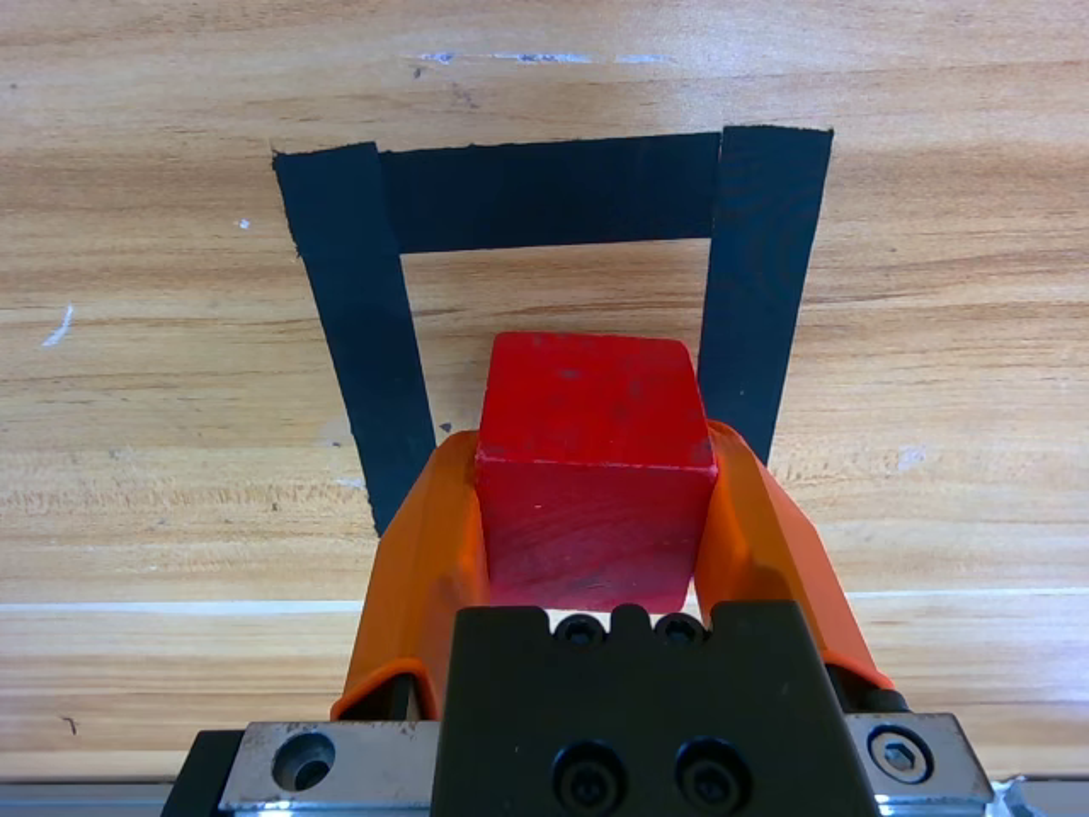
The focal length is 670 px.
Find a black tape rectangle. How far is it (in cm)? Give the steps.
Position in the image: (603, 191)
Endpoints: (388, 202), (713, 184)
Size in pixels = √((713 − 388)² + (202 − 184)²) = 325 px
Physical size ≈ 6.2 cm
Distance = focal length × physical size ÷ size in pixels = 670 × 6.2 ÷ 325 = 12.8 cm
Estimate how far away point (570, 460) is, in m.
0.114
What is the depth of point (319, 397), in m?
0.157
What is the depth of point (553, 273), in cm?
13.7
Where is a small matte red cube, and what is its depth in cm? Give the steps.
Position in the image: (596, 458)
Endpoints: (476, 467), (716, 478)
Size in pixels = √((716 − 476)² + (478 − 467)²) = 240 px
Physical size ≈ 4.1 cm
Distance = focal length × physical size ÷ size in pixels = 670 × 4.1 ÷ 240 = 11.4 cm
